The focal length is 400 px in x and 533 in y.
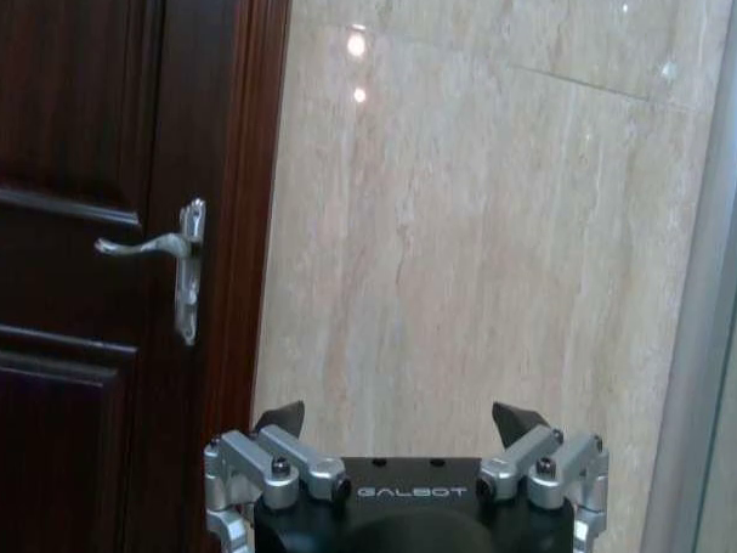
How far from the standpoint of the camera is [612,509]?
1.633ft

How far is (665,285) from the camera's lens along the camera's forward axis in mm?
480

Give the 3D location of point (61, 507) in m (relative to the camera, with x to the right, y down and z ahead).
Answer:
(-0.445, 0.251, 0.574)

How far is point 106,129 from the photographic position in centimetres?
54.2

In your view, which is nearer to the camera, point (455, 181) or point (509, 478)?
point (509, 478)

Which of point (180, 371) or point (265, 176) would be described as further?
point (180, 371)

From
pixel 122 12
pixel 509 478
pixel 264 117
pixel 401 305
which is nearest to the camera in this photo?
pixel 509 478

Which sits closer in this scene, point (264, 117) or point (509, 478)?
point (509, 478)

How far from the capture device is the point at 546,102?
46.0 cm

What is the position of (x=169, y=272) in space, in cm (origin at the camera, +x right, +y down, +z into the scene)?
(-27.8, -0.4, 55.5)

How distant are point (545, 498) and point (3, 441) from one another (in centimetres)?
73.5

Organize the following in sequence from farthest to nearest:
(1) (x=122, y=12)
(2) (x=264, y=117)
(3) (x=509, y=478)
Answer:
(1) (x=122, y=12)
(2) (x=264, y=117)
(3) (x=509, y=478)

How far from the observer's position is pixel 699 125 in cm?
46.8

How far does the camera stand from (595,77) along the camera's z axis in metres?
0.46

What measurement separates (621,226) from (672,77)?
0.15m

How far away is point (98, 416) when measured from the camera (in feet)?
1.86

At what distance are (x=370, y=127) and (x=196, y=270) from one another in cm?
28.1

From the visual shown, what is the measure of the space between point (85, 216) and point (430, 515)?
0.61 metres

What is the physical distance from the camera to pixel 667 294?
1.576 ft

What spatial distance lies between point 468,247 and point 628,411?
0.872 ft

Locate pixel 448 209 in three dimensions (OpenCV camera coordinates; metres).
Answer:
(0.096, -0.060, 0.463)

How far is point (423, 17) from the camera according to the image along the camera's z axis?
0.45 metres
